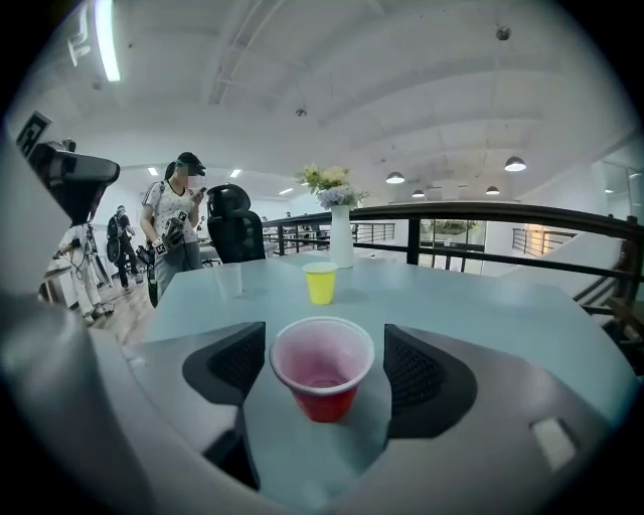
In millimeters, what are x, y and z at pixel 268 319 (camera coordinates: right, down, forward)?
(-102, 124, 265)

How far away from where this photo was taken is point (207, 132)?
1933mm

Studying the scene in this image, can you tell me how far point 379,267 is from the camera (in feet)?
1.879

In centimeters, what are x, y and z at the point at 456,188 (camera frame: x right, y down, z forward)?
(465.3, -227.2, 405.8)

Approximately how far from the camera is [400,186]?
17.342 feet

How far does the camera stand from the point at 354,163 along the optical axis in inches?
173.54

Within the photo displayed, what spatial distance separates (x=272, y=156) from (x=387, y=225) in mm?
5347

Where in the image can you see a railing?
(484, 217)

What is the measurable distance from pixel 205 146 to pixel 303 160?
84.85 inches

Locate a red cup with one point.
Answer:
[323, 370]

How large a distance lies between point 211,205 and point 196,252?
1.709ft

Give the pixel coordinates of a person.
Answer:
(172, 232)

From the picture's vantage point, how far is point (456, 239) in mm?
4937

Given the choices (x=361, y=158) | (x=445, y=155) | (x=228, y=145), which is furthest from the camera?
(x=361, y=158)

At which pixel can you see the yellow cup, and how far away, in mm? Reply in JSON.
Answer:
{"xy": [320, 282], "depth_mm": 295}

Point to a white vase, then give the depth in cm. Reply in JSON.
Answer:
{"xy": [342, 236], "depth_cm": 56.8}

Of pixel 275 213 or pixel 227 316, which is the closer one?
pixel 227 316

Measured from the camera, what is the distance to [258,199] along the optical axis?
441.4 cm

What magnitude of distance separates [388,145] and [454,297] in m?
4.960

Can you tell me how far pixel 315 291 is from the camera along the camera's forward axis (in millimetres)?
306

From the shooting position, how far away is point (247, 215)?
699 mm

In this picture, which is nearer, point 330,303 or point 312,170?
point 330,303
